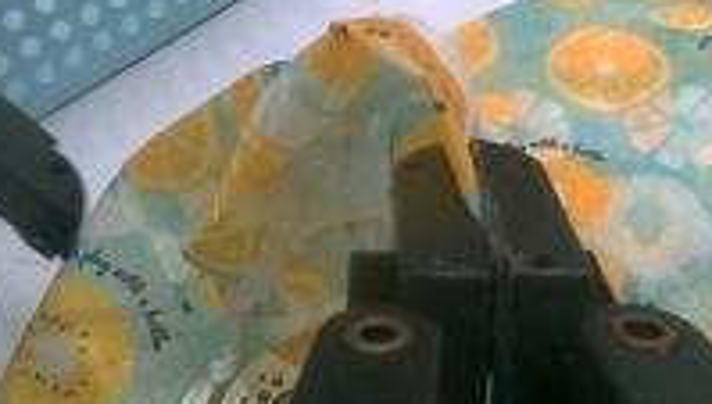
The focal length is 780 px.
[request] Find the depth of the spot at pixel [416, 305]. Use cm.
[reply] 8.0 cm
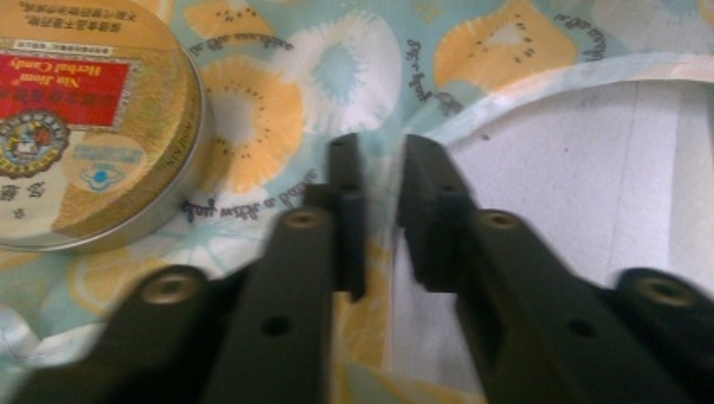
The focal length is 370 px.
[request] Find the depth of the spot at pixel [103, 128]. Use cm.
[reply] 8.8 cm
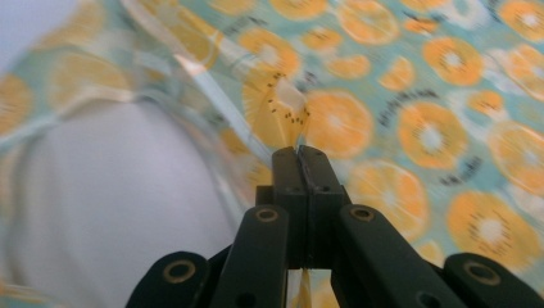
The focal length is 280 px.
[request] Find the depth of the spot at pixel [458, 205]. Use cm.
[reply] 16.4 cm
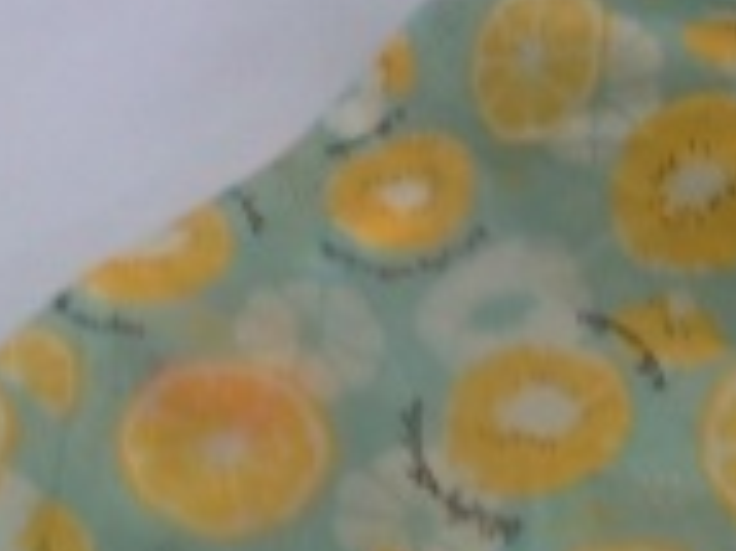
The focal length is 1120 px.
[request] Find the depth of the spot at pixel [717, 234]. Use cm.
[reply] 28.1 cm
